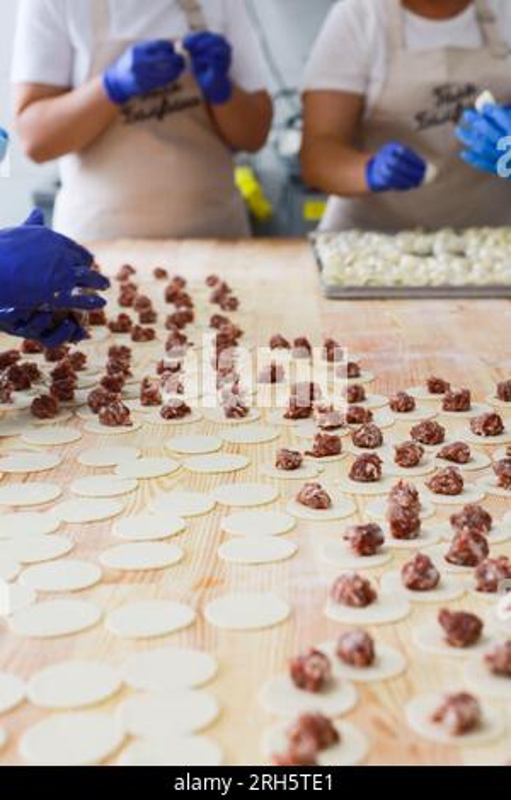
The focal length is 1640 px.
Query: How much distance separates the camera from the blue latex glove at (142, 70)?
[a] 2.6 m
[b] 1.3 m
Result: [a] 2.6 m
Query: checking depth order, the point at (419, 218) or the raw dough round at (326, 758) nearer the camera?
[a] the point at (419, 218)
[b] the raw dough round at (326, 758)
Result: [b] the raw dough round at (326, 758)
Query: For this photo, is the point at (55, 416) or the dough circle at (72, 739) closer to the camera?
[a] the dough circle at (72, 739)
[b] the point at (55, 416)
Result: [a] the dough circle at (72, 739)
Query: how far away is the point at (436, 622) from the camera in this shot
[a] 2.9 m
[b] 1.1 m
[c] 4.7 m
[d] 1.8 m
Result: [b] 1.1 m
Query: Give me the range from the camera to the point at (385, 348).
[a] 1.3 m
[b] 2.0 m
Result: [b] 2.0 m
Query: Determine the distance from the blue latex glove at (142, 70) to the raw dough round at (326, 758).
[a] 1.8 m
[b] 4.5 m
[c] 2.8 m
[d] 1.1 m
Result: [a] 1.8 m
